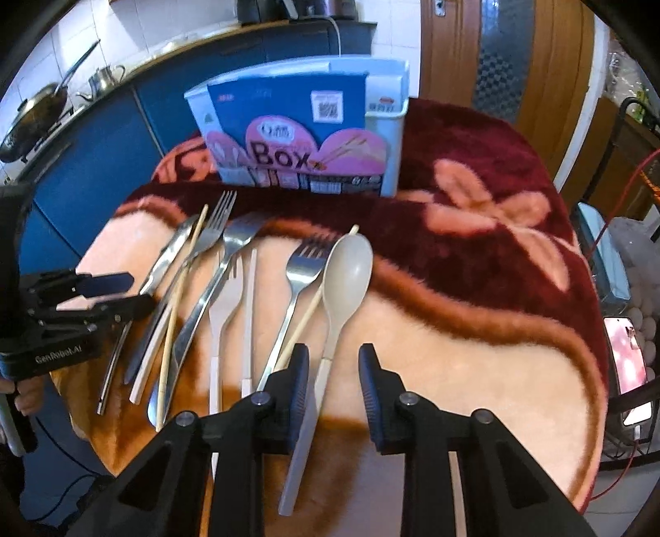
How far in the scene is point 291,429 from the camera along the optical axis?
0.218 feet

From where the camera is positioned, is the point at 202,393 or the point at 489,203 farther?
the point at 489,203

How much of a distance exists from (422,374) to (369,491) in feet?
0.23

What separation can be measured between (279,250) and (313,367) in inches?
3.40

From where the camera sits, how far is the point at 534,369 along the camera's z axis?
11.3 centimetres

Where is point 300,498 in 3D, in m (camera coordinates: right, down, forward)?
(-0.015, 0.107, 0.095)

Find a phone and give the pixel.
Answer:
[627,355]

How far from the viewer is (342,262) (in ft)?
0.50

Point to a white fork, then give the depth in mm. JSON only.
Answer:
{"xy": [222, 305], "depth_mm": 153}

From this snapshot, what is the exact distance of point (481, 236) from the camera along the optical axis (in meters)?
0.17

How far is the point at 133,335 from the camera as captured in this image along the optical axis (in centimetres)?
15.2

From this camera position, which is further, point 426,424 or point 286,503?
point 286,503

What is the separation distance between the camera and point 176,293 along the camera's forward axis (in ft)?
0.54

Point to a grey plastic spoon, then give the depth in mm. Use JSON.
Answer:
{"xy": [346, 269], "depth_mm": 152}

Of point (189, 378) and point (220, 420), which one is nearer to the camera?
point (220, 420)

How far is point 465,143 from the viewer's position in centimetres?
24.7

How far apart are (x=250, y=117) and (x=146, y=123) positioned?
0.61 meters

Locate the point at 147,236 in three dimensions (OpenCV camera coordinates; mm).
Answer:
(-190, -53, 209)

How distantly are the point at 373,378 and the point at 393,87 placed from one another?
0.707 ft

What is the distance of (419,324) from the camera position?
138 millimetres

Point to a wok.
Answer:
(32, 111)
